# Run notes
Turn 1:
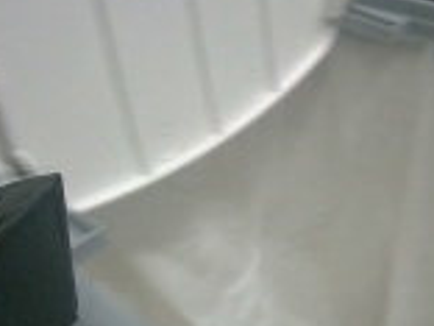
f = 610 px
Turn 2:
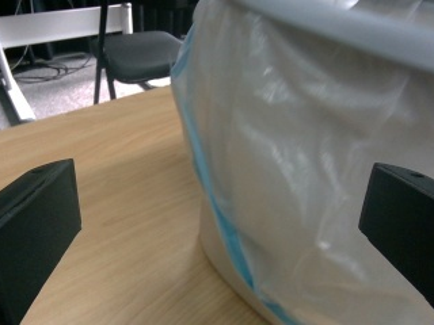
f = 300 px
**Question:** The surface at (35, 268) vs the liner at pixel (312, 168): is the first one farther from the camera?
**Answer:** no

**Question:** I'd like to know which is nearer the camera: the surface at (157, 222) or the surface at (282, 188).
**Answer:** the surface at (282, 188)

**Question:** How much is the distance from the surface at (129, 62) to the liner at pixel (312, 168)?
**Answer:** 1031 mm

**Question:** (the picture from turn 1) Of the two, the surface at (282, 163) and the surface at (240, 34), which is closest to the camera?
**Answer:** the surface at (240, 34)

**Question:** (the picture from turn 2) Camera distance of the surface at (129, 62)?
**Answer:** 1043 mm

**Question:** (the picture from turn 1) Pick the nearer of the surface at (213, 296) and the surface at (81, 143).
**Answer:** the surface at (81, 143)

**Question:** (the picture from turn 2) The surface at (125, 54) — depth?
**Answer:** 1093 mm

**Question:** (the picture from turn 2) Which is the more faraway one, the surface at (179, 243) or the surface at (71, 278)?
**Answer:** the surface at (179, 243)

